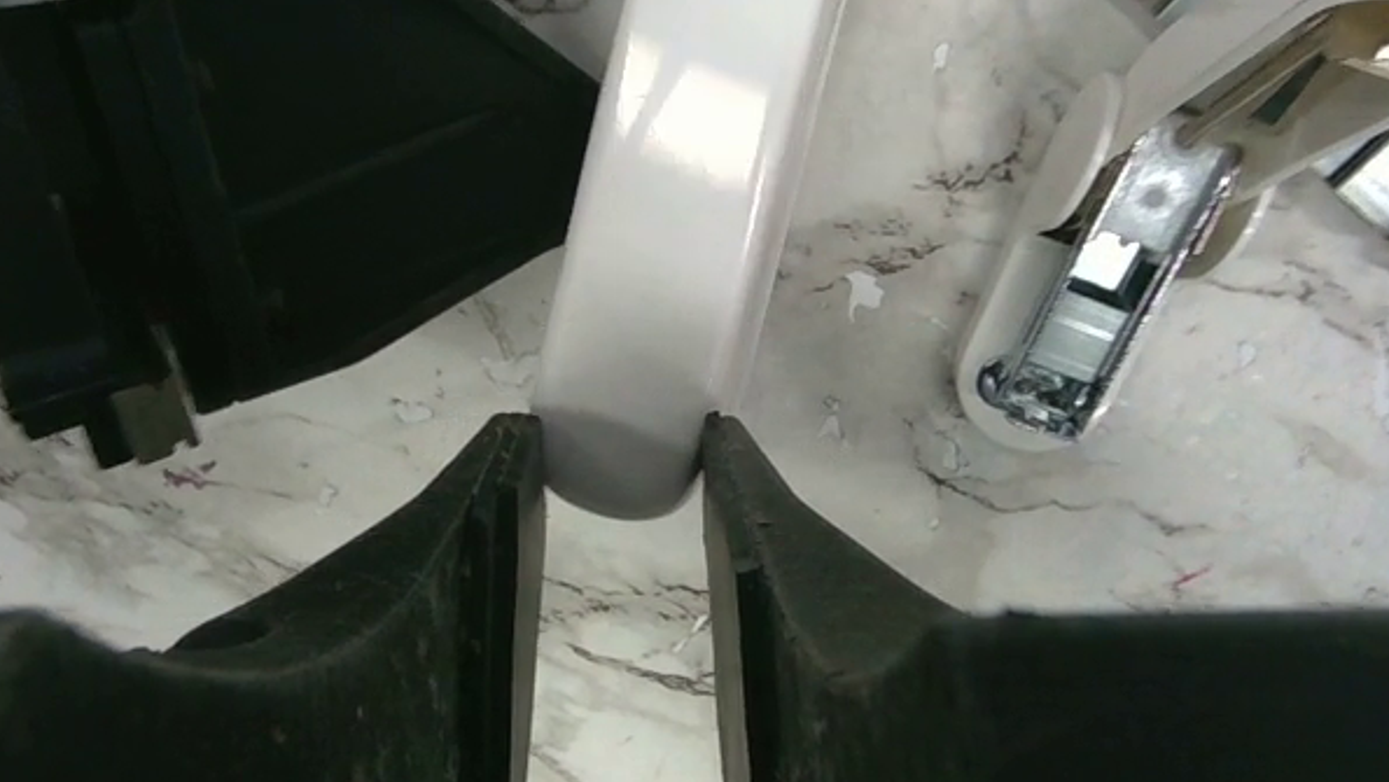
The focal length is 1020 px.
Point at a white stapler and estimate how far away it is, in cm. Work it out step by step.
Location: (703, 164)
Opposite edges: (591, 133), (795, 186)
Size in pixels = √((795 - 591)² + (186 - 133)²) = 211 px
True size ≈ 2.9 cm
Distance from the camera = focal length × true size / size in pixels = 1020 × 2.9 / 211 = 14.0 cm
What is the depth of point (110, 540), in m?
0.235
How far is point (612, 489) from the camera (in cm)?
14.7
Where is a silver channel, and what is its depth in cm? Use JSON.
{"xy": [1100, 292], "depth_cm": 16.2}
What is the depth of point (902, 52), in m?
0.173
